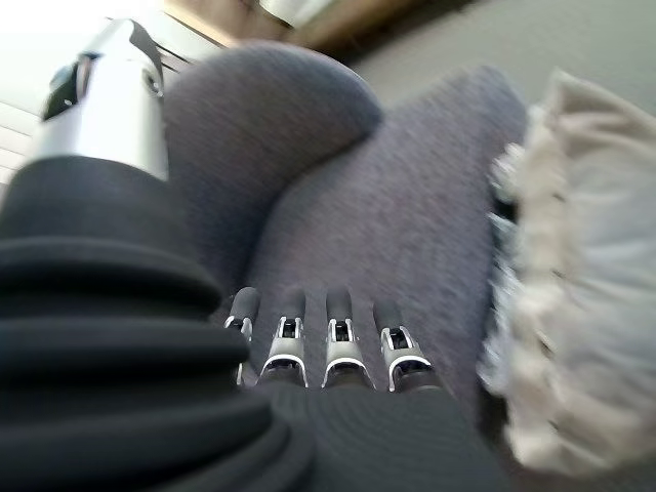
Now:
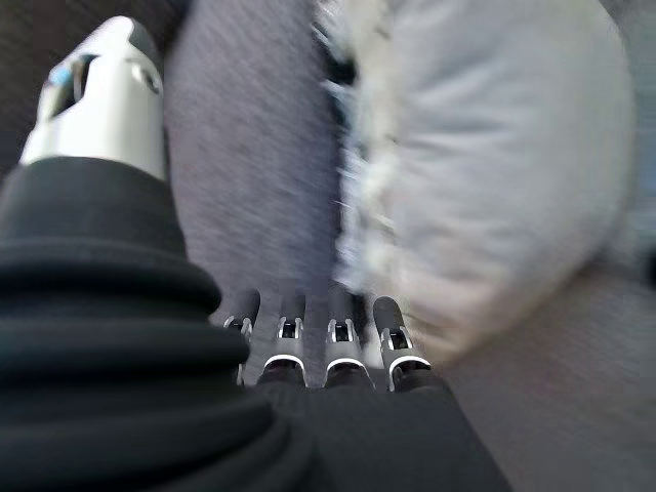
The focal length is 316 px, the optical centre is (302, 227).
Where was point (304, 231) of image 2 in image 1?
[461, 326]
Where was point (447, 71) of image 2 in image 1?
[615, 237]
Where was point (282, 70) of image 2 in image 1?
[458, 199]
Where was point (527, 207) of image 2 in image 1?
out of view
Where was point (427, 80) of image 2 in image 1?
[596, 239]
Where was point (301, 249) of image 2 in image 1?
[455, 340]
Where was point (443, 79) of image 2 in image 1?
[610, 242]
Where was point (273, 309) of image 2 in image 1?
hidden
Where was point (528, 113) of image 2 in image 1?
out of view
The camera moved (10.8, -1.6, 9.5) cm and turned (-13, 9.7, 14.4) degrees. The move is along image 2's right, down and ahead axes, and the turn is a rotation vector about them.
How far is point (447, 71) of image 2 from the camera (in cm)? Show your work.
In image 1: (615, 237)
Lens distortion: too large to triangulate
Estimated depth ≈ 20.6 cm
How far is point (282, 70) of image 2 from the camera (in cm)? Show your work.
In image 1: (458, 199)
Lens distortion: small
Without the rotation = (458, 199) rotated by (13, -9.7, -14.4) degrees = (383, 97)
Parallax in x = 383 - 282 = 101 px
Pixels from centre = 383 - 302 = 81 px
Depth = (focal length * move right - pixels from centre * move ahead) / parallax = (316 * 10.8 - 81 * 9.5) / 101 = (3412.8 - 769.5) / 101 = 2643.3 / 101 = 26.2 cm
